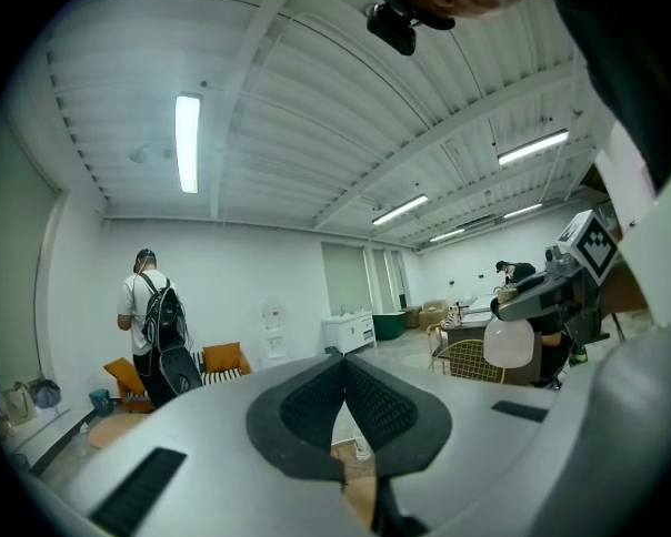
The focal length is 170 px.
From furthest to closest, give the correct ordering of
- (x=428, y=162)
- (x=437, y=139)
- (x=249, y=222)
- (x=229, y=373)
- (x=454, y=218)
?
(x=454, y=218) → (x=249, y=222) → (x=428, y=162) → (x=229, y=373) → (x=437, y=139)

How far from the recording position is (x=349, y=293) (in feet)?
13.015

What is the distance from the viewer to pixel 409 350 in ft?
9.230

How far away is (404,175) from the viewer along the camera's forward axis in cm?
237.2

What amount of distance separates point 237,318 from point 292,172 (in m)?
2.330

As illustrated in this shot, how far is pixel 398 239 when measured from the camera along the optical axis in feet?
17.518

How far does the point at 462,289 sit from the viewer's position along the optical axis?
5.011 meters

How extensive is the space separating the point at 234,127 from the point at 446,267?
661.2 centimetres

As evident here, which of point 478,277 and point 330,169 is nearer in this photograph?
point 330,169

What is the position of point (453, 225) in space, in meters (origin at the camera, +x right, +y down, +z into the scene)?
(3.531, -1.298, 4.338)

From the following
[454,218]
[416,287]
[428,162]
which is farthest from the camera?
[416,287]

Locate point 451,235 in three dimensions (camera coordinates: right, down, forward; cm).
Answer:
(393.9, -113.1, 499.2)

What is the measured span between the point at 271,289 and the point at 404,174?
2928 mm

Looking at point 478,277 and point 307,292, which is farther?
point 478,277

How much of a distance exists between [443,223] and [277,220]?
4646mm

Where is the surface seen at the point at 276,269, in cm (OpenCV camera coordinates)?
(-108.6, 0.9, 300.2)

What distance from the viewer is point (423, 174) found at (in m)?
2.347

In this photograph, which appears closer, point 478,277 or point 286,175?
point 286,175

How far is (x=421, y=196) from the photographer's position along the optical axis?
8.037 feet

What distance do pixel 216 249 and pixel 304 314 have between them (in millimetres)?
1943

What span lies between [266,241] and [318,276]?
125.8 centimetres

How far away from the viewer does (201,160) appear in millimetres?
1471

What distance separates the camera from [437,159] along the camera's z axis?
1.973 meters
